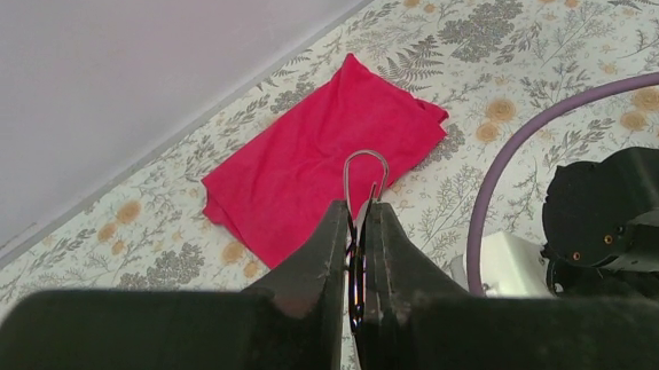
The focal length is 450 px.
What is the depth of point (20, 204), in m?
0.66
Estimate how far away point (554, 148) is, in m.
0.56
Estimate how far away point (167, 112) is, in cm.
71.7
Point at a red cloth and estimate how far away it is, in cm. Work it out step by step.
Pixel: (271, 193)
Opposite edges: (235, 235), (403, 92)
Size in the image = sqrt((403 - 235)^2 + (235 - 92)^2) = 221 px
True size: about 30.2 cm
Distance from the camera = focal length * true size / size in the image = 450 * 30.2 / 221 = 61.5 cm
